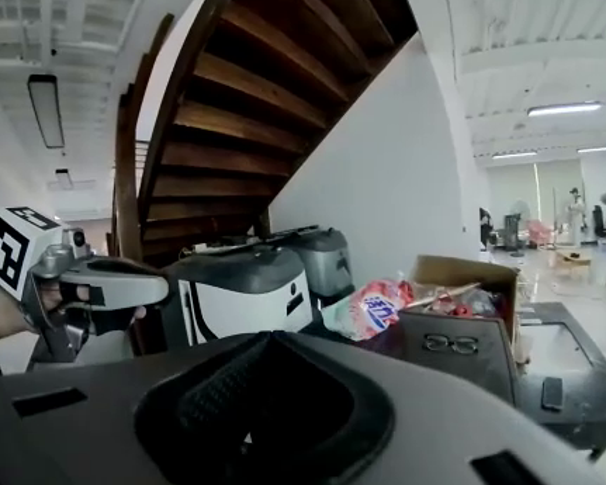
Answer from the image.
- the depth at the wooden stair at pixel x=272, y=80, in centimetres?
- 110.4 cm
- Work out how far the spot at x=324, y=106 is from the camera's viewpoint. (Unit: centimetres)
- 153.6 cm
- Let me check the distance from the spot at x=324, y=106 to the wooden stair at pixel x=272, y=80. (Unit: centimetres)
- 57.3 cm
